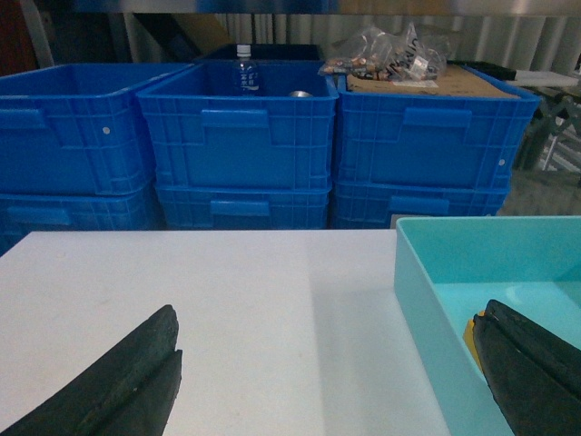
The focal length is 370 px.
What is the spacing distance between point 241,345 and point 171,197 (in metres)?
0.346

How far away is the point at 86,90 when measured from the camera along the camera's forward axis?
83.3 cm

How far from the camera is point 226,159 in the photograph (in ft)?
2.005

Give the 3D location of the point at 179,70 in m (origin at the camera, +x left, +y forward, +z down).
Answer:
(0.250, 0.761, -0.328)

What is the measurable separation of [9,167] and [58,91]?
10.88 inches

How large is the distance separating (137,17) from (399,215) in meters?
1.165

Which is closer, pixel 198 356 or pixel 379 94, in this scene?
pixel 198 356

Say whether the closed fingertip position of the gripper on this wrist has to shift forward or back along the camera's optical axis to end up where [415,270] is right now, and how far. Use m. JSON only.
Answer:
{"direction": "forward", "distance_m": 0.281}

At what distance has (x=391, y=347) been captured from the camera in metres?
0.403

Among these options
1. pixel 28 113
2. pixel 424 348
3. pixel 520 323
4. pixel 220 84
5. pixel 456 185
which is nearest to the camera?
pixel 520 323

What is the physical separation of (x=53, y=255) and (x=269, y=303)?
0.350 metres

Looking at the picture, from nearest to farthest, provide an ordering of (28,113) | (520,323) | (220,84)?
(520,323), (28,113), (220,84)

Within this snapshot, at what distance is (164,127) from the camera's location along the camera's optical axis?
58.4 centimetres

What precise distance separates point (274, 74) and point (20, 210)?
2.036 ft

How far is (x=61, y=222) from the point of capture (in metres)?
0.623

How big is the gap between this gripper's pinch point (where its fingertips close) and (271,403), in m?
0.286

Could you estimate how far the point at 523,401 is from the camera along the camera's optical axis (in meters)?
0.083

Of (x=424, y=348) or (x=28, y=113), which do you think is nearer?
(x=424, y=348)

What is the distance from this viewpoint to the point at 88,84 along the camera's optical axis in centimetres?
82.7

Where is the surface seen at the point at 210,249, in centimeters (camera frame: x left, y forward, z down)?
(13.8, 57.0, 3.4)

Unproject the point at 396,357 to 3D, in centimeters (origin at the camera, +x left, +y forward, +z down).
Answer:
(-10.3, 39.2, 13.9)

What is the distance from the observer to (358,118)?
610 millimetres

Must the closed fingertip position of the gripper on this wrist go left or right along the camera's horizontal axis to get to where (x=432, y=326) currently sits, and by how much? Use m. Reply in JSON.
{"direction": "right", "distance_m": 0.116}

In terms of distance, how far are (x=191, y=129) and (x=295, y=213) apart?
22.5cm

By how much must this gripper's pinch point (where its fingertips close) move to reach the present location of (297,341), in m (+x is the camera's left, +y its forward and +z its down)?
(0.011, 0.312, 0.105)

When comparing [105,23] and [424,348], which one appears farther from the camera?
[105,23]

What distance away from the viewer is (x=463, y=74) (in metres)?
0.821
